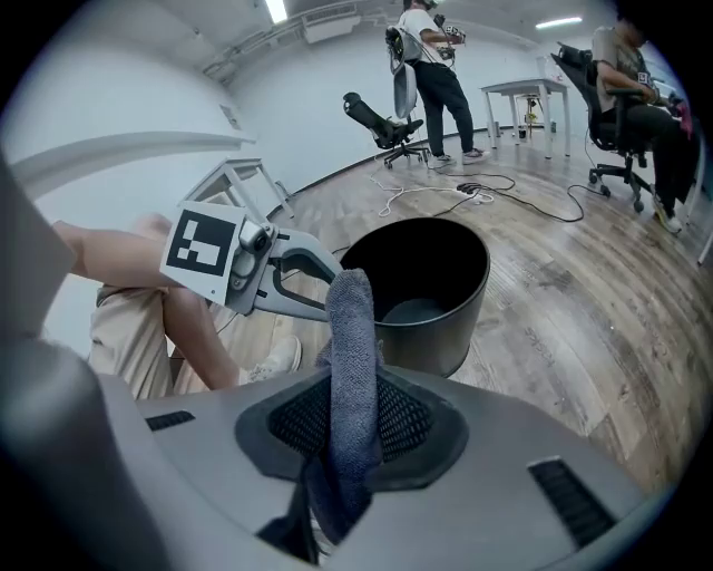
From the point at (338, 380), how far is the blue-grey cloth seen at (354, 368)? About 11 millimetres.
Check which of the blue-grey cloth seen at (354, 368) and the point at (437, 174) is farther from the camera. The point at (437, 174).
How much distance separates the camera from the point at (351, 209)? About 1260 millimetres.
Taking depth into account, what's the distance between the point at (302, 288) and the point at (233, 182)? About 1009 millimetres.
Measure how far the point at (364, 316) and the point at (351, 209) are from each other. About 1306 millimetres.
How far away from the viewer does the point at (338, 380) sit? About 83 millimetres.
